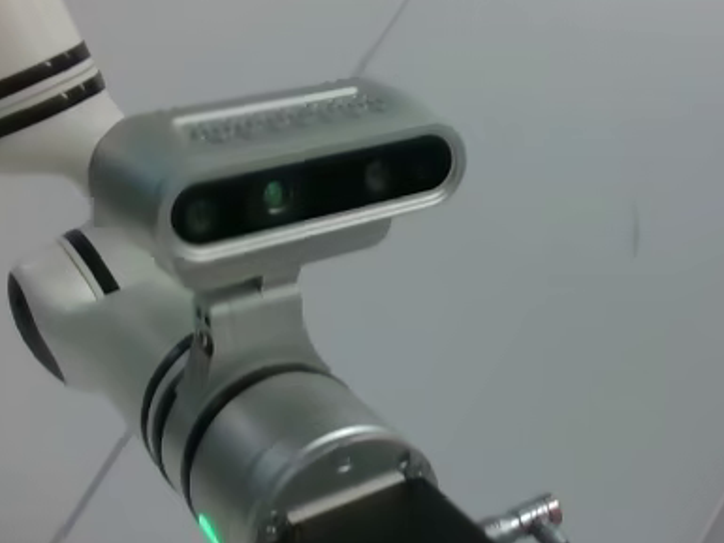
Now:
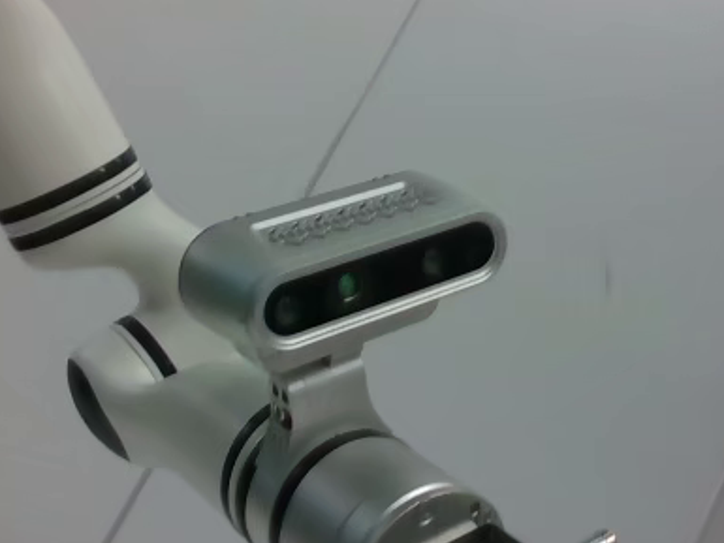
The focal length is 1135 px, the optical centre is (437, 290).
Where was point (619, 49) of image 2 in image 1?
[661, 2]
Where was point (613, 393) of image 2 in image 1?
[633, 366]
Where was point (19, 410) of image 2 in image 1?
[7, 345]
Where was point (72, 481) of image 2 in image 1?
[58, 422]
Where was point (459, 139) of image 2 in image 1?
[484, 89]
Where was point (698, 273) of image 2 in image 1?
out of view
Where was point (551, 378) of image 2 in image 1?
[567, 346]
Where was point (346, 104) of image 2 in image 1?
[366, 44]
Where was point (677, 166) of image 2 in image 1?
[716, 130]
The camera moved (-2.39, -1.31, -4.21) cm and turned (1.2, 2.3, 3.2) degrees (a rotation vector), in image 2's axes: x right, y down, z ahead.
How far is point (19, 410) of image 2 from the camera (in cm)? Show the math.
Same point in image 1: (7, 345)
Lens distortion: small
Without the rotation = (7, 345) rotated by (-1.2, -2.3, -3.2) degrees = (-42, 396)
Parallax in x = -42 - 19 = -61 px
Pixels from centre = -42 - 437 = -479 px
Depth = (focal length * move right - pixels from centre * move ahead) / parallax = (1135 * (-2.39) - (-479) * (-4.21)) / (-61) = (-2712.65 - 2016.59) / (-61) = -4729.24 / (-61) = 77.5 cm
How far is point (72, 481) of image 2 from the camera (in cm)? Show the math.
Same point in image 1: (58, 422)
Lens distortion: small
Without the rotation = (58, 422) rotated by (-1.2, -2.3, -3.2) degrees = (14, 471)
Parallax in x = 14 - 72 = -58 px
Pixels from centre = 14 - 437 = -423 px
Depth = (focal length * move right - pixels from centre * move ahead) / parallax = (1135 * (-2.39) - (-423) * (-4.21)) / (-58) = (-2712.65 - 1780.83) / (-58) = -4493.48 / (-58) = 77.5 cm
